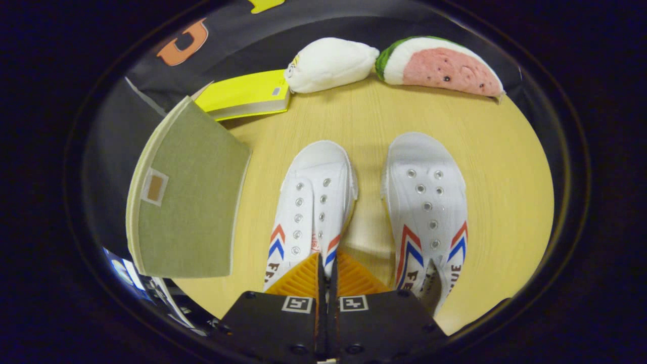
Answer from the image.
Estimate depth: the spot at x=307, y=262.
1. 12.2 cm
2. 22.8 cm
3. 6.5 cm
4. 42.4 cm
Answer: 1
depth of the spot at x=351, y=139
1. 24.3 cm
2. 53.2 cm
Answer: 1
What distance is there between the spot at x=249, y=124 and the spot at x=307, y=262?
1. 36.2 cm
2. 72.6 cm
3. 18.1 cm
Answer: 1
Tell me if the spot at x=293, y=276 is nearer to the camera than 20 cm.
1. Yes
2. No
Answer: 1
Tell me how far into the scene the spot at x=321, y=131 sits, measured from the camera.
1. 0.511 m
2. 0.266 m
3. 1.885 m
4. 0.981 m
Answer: 2
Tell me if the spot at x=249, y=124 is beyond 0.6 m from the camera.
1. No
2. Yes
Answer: 1
